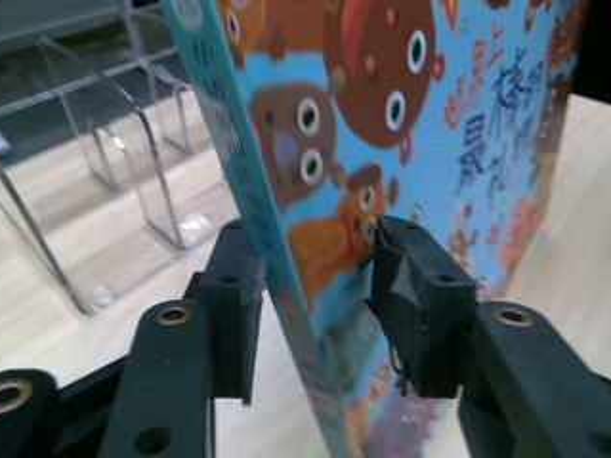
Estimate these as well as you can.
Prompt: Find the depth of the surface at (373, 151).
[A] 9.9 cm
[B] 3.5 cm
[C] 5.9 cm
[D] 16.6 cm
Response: A

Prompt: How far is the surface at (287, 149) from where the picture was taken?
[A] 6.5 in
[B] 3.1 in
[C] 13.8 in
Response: B

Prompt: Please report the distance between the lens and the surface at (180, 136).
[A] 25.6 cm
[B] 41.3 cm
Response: B

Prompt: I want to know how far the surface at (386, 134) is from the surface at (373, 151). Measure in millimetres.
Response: 7 mm

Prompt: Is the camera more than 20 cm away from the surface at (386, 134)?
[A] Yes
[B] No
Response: B

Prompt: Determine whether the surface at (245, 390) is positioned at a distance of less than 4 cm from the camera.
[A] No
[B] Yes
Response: A

